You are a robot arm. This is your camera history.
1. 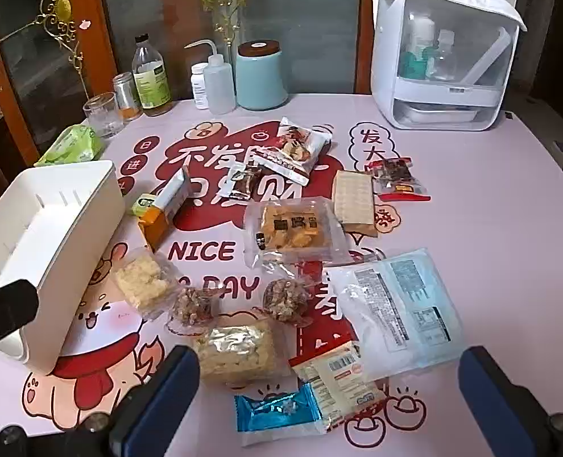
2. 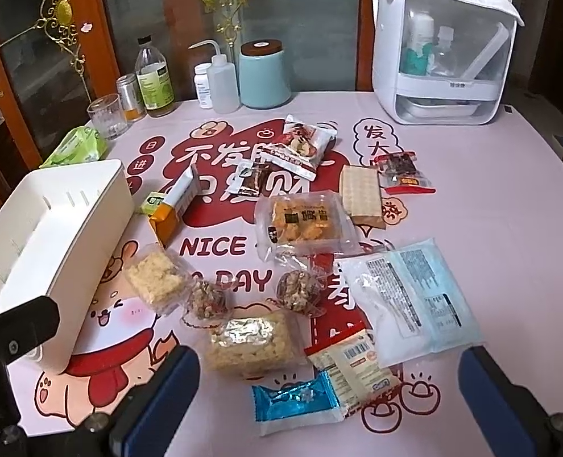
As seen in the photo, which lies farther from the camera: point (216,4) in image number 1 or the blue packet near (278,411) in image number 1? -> From the camera's viewpoint, the farther of point (216,4) in image number 1 and the blue packet near (278,411) in image number 1 is point (216,4) in image number 1.
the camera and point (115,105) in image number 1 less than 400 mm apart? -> no
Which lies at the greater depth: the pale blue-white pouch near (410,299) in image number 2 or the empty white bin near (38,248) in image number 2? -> Between the empty white bin near (38,248) in image number 2 and the pale blue-white pouch near (410,299) in image number 2, the one that lies farther from the camera is the empty white bin.
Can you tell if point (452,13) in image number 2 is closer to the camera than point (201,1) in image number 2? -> yes
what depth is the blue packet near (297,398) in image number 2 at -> Relative to the camera, the blue packet near (297,398) in image number 2 sits at a depth of 299 mm.
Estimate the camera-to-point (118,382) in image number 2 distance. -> Relative to the camera, point (118,382) in image number 2 sits at a depth of 338 mm.
